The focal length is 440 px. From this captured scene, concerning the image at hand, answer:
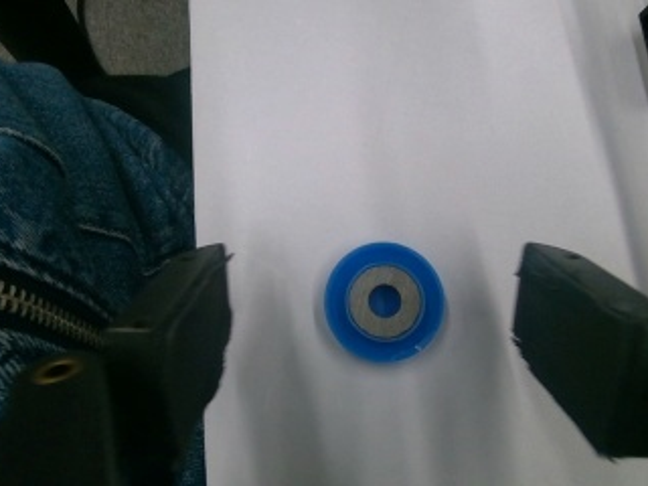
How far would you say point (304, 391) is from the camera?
11.1 centimetres

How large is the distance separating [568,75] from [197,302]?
11.7 cm

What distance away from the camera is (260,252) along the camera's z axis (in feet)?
0.389

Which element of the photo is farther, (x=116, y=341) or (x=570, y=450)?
(x=570, y=450)

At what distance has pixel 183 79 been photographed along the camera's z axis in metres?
0.264

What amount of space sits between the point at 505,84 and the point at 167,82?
8.04 inches

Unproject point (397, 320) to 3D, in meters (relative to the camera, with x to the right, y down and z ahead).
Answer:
(0.018, 0.019, 0.104)

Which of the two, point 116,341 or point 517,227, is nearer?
point 116,341

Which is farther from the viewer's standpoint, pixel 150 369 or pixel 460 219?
pixel 460 219

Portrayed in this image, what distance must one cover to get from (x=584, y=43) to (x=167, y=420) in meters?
0.142

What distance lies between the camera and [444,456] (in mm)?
106

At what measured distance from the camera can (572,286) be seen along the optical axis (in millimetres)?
72

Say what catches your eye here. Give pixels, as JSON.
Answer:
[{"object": "blue ring", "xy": [385, 302]}]

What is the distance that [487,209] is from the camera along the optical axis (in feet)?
0.382

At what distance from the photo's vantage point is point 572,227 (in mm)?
114

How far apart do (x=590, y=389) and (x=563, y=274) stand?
1.9 cm

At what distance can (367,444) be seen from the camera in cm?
10.7

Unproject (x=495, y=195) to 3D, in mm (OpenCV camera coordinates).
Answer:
(46, -13, 117)
